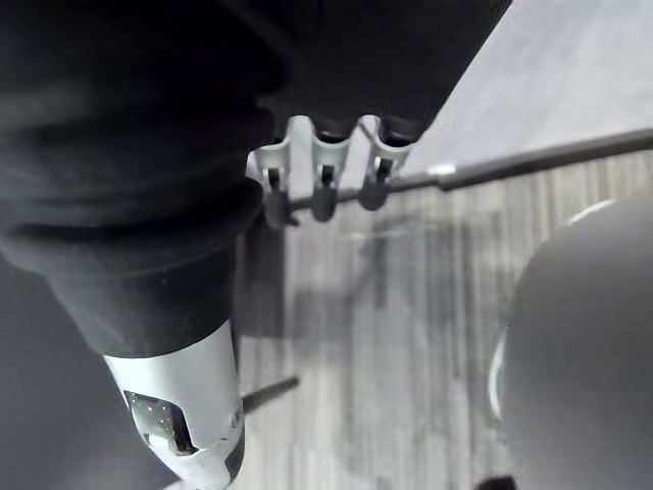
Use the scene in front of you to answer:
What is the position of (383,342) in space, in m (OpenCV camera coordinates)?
(0.118, 0.155, 0.561)

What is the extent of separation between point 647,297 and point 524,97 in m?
0.270

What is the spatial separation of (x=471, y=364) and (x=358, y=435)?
0.794 ft

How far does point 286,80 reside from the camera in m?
0.058

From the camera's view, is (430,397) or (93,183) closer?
(93,183)

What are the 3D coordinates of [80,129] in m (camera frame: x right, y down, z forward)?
(-0.029, -0.016, 0.038)

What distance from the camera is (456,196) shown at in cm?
52.0

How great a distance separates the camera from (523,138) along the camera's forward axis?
0.410m

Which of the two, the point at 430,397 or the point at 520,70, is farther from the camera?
the point at 430,397

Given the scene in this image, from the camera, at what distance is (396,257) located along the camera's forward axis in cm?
56.6

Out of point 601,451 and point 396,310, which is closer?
point 601,451

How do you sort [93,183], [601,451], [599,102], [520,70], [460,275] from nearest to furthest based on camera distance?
[93,183] < [601,451] < [520,70] < [599,102] < [460,275]

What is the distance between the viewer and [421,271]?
1.771 ft

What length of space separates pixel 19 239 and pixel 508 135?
48.6cm

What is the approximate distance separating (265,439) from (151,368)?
71.7cm

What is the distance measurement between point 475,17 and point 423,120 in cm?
4.3

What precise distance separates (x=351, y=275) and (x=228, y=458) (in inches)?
21.29

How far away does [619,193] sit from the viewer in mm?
419

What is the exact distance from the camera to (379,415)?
548mm

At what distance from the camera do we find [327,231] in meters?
0.652

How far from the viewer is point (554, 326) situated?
178 mm

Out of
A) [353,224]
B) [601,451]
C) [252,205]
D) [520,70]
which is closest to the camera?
[252,205]

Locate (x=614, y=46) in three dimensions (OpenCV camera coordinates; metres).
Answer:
(0.254, -0.181, 0.255)
